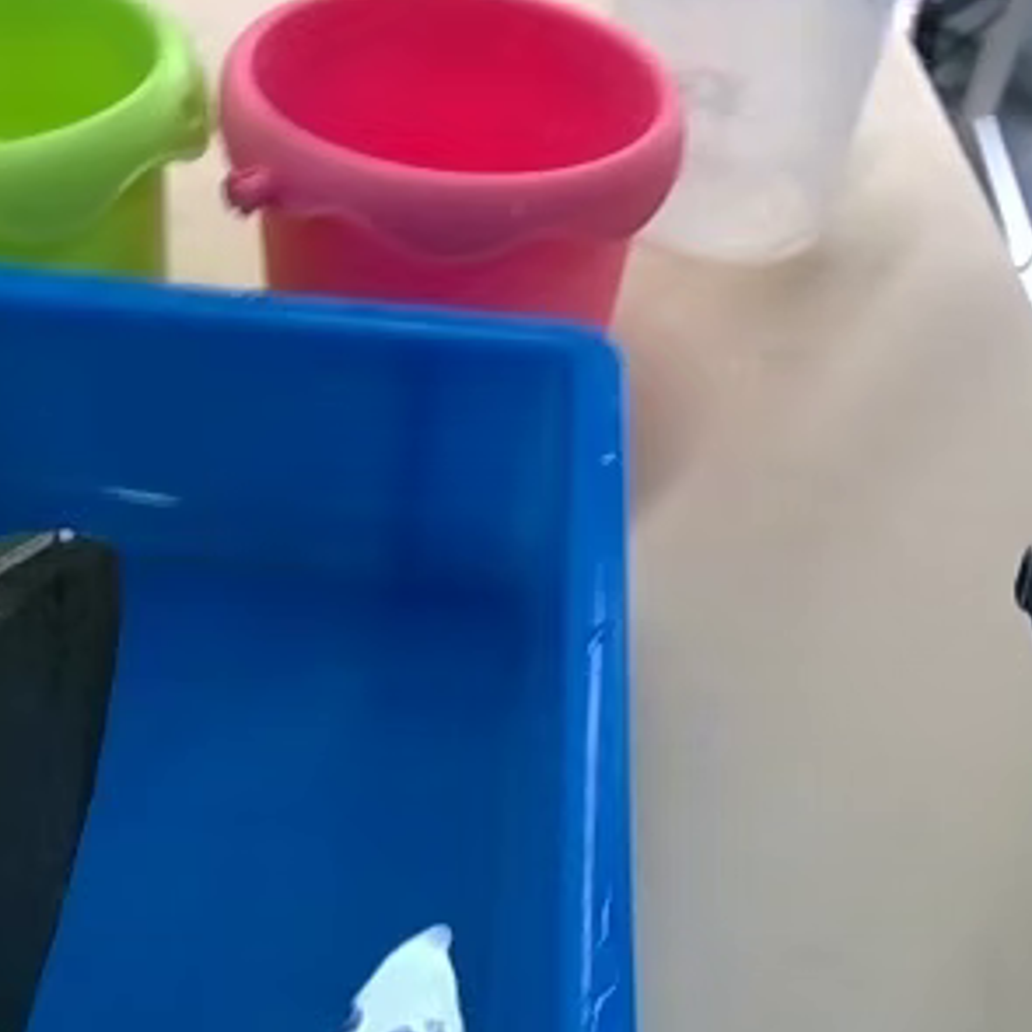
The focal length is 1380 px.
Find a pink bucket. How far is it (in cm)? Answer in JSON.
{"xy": [442, 141], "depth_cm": 38.4}
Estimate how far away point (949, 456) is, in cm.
39.4
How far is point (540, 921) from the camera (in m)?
0.186
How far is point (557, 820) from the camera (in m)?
0.196
